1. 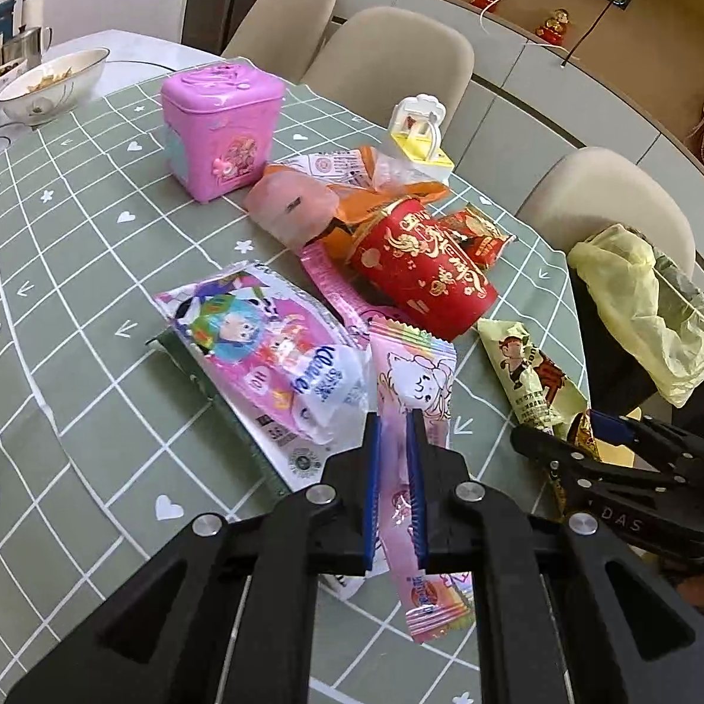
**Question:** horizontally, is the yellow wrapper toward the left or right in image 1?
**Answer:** Right.

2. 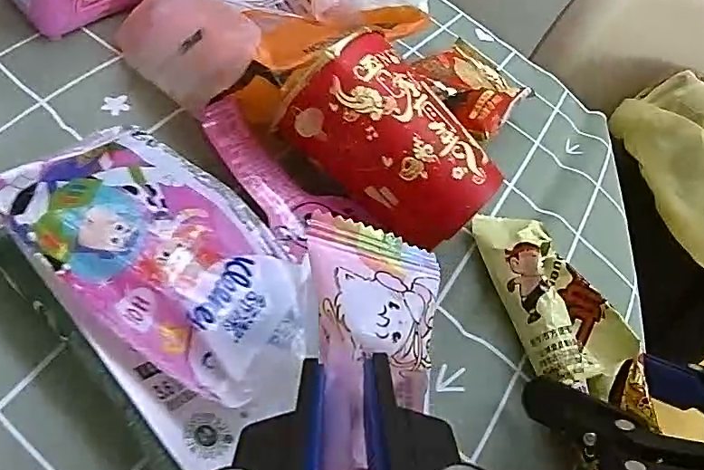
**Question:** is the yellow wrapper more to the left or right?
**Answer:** Right.

